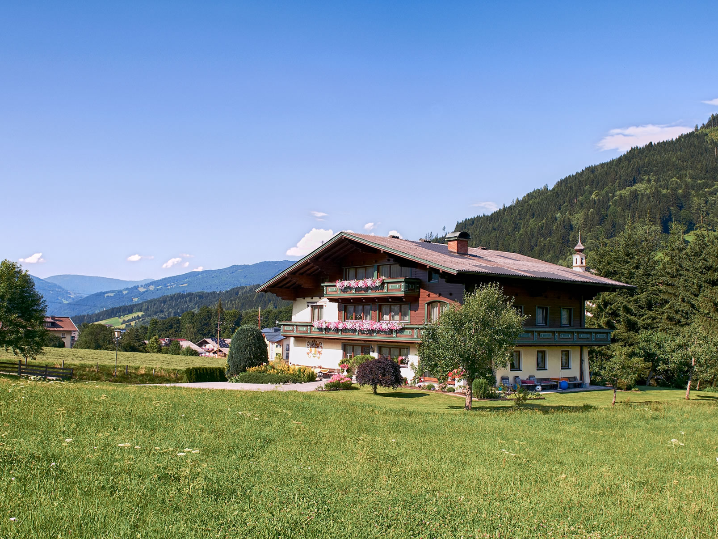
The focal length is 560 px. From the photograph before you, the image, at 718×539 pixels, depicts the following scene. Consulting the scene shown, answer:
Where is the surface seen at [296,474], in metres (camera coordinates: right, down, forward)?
(-1.08, 3.55, 9.71)

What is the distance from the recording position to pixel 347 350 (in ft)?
145

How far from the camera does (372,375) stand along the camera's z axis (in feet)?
99.7

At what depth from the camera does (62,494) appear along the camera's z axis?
24.6ft

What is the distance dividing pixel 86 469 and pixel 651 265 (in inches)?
2232

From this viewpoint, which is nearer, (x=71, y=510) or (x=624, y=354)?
(x=71, y=510)

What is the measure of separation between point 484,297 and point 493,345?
2.04m

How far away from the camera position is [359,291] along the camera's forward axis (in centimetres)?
4052

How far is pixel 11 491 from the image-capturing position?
735 centimetres

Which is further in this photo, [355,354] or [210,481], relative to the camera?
[355,354]

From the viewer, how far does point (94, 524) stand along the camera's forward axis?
6.70 m

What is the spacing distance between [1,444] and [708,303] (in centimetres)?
4990

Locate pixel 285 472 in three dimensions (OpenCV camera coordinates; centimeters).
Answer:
(-128, 354, 977)

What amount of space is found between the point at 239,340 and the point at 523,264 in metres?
22.3

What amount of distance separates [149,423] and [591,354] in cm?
4145

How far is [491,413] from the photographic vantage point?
21.9 metres

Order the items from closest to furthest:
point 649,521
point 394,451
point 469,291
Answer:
point 649,521 < point 394,451 < point 469,291

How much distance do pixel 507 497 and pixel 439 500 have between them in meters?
1.25

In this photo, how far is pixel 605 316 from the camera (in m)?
52.8

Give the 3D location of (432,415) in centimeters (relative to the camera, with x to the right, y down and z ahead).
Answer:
(261, 521, 2019)

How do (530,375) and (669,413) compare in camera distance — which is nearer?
(669,413)

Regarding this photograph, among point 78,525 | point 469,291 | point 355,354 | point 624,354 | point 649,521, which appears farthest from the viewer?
point 355,354

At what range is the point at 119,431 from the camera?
11858mm
